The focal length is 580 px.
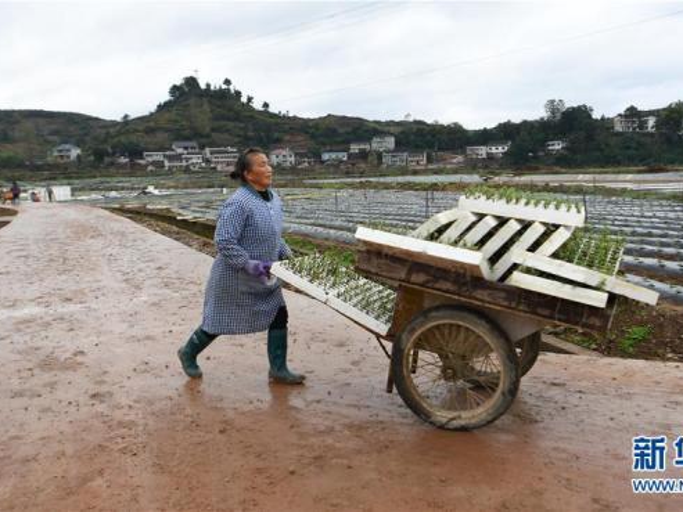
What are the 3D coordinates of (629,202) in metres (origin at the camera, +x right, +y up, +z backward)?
(10.54, 1.95, -20.86)

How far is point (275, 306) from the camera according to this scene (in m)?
4.29

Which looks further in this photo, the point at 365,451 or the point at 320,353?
the point at 320,353

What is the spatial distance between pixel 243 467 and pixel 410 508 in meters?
0.98

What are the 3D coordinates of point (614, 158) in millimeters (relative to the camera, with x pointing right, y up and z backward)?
(28535, 10209, -59697)

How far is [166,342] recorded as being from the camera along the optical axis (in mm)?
5755

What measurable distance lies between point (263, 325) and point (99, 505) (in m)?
1.64

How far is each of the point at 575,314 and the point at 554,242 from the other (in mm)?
392

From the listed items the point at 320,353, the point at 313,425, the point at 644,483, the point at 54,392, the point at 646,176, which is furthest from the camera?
the point at 646,176

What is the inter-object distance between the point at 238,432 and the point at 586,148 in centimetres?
6583

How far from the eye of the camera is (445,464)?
10.5 feet

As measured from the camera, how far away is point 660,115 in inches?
2591

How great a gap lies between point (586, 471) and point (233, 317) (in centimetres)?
247

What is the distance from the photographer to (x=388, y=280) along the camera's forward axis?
3.39 meters

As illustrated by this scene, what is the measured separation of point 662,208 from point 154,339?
16774mm

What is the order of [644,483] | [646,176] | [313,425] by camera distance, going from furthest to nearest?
[646,176] → [313,425] → [644,483]

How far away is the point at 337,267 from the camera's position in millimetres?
4121

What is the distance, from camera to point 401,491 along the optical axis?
2.94 meters

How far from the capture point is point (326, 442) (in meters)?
3.53

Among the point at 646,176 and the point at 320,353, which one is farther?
the point at 646,176

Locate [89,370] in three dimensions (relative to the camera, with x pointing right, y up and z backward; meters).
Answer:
(-2.13, -0.97, -4.99)

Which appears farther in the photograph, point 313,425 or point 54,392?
point 54,392

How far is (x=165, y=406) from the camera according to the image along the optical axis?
416 cm
